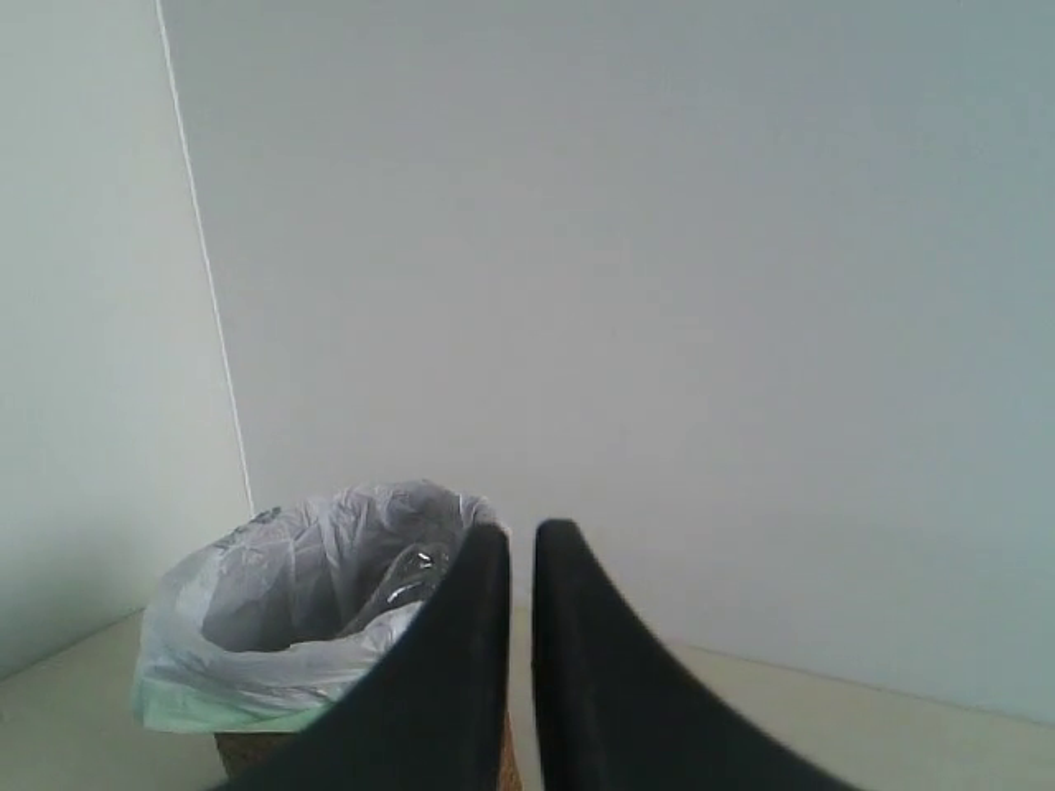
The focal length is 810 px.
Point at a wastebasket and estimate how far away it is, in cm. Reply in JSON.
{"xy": [249, 659], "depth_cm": 48.7}
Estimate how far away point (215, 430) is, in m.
1.200
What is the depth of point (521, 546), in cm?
97.1
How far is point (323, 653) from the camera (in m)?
0.484
